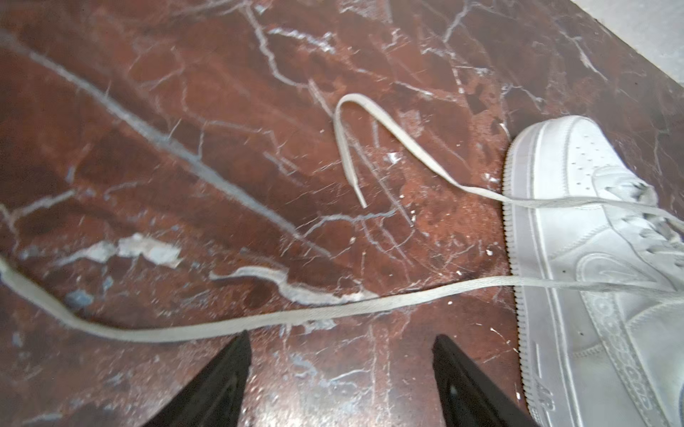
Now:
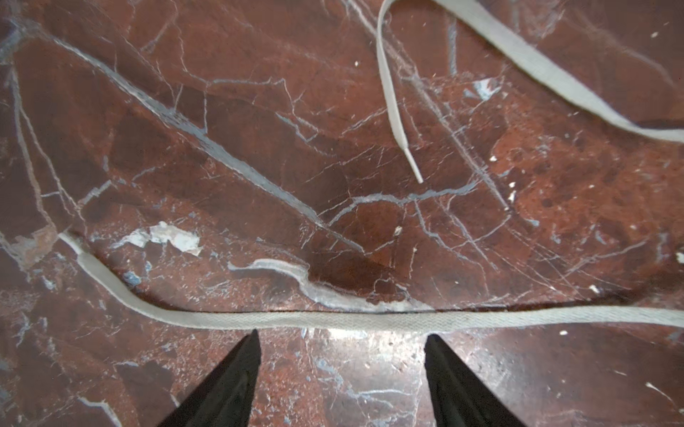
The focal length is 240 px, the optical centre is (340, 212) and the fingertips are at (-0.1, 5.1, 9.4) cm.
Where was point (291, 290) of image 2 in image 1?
[271, 293]
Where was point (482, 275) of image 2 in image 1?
[404, 268]
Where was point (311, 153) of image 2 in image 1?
[290, 184]
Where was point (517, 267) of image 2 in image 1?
[421, 262]
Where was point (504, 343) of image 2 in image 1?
[422, 315]
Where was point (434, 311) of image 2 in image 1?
[380, 297]
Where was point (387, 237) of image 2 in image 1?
[345, 245]
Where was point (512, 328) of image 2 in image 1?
[425, 303]
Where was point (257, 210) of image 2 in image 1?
[243, 224]
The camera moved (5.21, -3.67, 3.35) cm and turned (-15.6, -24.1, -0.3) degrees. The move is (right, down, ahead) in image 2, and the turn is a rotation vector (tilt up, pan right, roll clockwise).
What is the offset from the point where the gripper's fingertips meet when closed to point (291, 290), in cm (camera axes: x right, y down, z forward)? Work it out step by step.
In image 1: (271, 293)
Lens distortion: small
With the camera's turn undone = (271, 293) rotated by (15.6, 24.1, 0.3) degrees = (375, 223)
Parallax in x = 375 - 291 = 84 px
Pixels from centre = 375 - 340 = 35 px
Depth = (focal length · move right - pixels from centre · move ahead) / parallax = (240 · 5.21 - 35 · 3.35) / 84 = (1250.4 - 117.25) / 84 = 1133.15 / 84 = 13.5 cm
Right of the camera ≈ -2.8 cm
Down from the camera ≈ 4.1 cm
From the fingertips = (right, down, depth) - fingertips = (-2.8, 4.1, 13.5) - (-0.1, 5.1, 9.4) = (-2.7, -1.0, 4.1) cm
Between the fingers? no
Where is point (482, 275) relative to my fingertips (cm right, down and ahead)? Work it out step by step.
In image 1: (404, 268)
Lens distortion: small
With the camera's turn undone = (404, 268) rotated by (15.6, 24.1, 0.3) degrees = (530, 207)
Parallax in y = 207 - 275 = -68 px
Pixels from centre = 207 - 212 = -5 px
Depth = (focal length · move down - pixels from centre · move ahead) / parallax = (240 · (-3.67) - (-5) · 3.35) / (-68) = (-880.8 - (-16.75)) / (-68) = -864.05 / (-68) = 12.7 cm
Right of the camera ≈ 7.5 cm
Down from the camera ≈ 3.1 cm
From the fingertips = (right, down, depth) - fingertips = (7.5, 3.1, 12.7) - (-0.1, 5.1, 9.4) = (7.6, -2.0, 3.3) cm
Between the fingers? no
